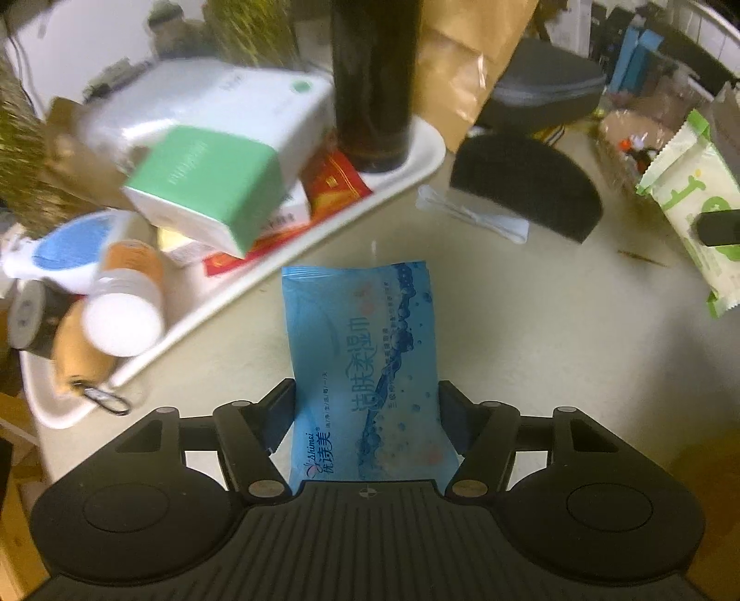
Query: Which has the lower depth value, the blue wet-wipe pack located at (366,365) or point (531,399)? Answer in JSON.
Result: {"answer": "blue wet-wipe pack located at (366,365)"}
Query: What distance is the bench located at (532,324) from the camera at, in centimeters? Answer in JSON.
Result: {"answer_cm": 22}
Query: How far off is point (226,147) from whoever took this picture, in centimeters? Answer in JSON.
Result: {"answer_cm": 17}
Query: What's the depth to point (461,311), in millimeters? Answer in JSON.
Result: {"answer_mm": 225}
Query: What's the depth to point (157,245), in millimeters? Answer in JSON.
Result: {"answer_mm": 214}
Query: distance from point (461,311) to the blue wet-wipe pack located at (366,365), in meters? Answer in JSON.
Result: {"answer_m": 0.10}
